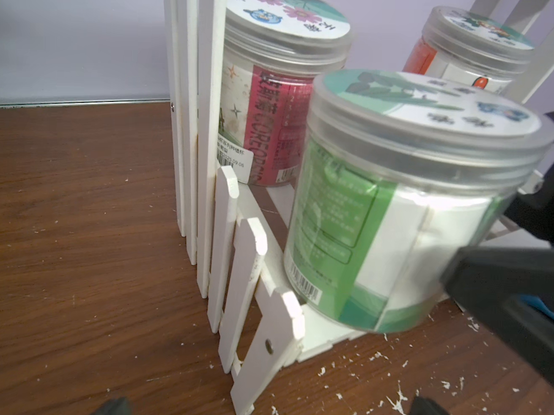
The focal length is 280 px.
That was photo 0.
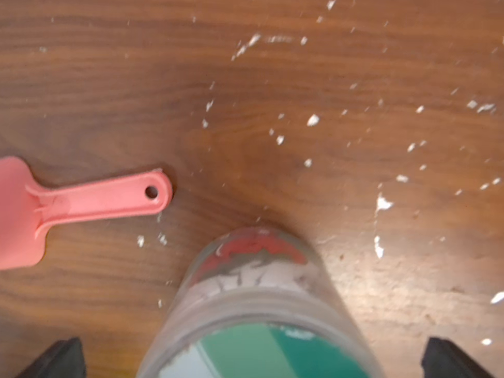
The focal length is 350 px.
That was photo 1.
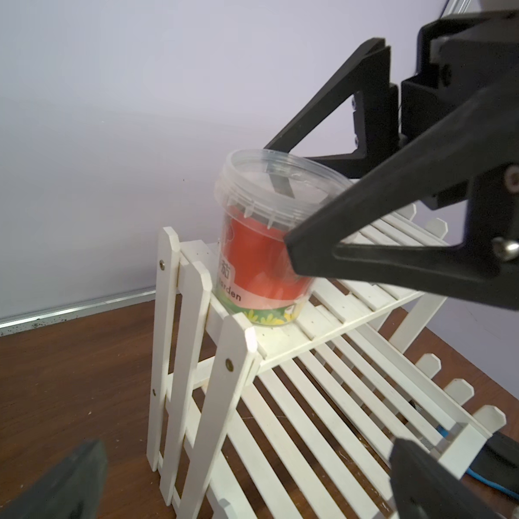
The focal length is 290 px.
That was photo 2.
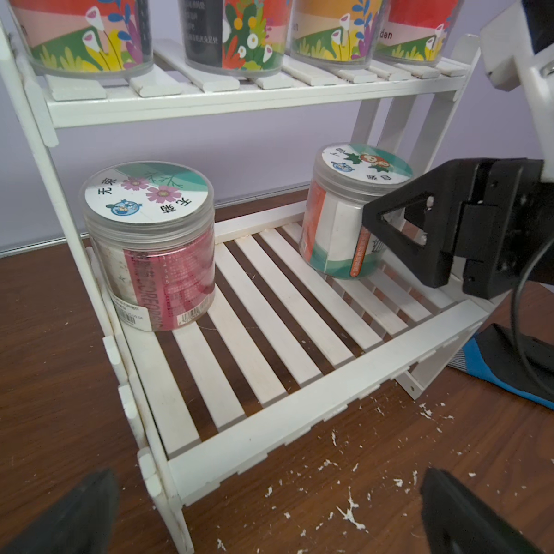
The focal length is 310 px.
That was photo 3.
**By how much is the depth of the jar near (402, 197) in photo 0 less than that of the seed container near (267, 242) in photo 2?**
3.4 cm

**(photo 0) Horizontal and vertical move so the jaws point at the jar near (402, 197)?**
right by 4.4 cm, up by 6.0 cm

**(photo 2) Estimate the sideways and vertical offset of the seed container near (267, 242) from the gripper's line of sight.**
right by 1.2 cm, up by 4.6 cm

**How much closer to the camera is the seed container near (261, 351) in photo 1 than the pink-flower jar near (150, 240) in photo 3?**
9.2 cm

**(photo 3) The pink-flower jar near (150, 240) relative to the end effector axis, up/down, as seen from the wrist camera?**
up by 3.5 cm

